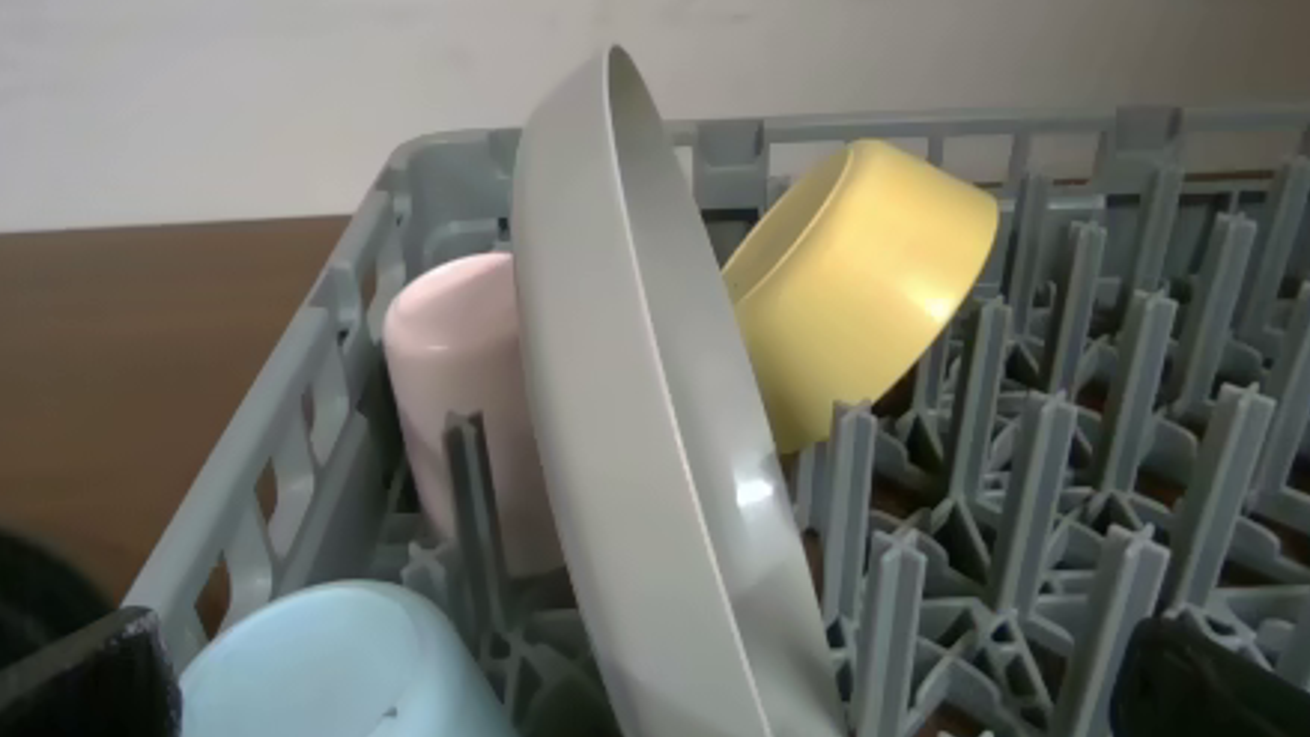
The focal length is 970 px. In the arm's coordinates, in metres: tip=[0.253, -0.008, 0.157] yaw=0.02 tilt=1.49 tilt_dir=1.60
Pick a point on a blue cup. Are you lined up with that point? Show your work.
Blue cup: pixel (356, 729)
Going straight down, the gripper lands: below the picture
Offset right in the picture ≈ -0.049 m
Offset up in the picture ≈ 0.040 m
Picture right, in the arm's axes = (cos(yaw), sin(yaw)) = (cos(0.02), sin(0.02)) = (1.000, 0.020)
Picture up, in the arm's axes = (-sin(yaw), cos(yaw)) = (-0.020, 1.000)
Move = offset right · picture right + offset up · picture up = -0.049 · (1.000, 0.020) + 0.040 · (-0.020, 1.000) = (-0.050, 0.039) m
Target = tip + move = (0.253, -0.008) + (-0.050, 0.039) = (0.203, 0.031) m
Length of the move = √((-0.050)² + 0.039²) = 0.063 m
Lined up (within 0.02 m)? 0.063 ≥ 0.02, so no
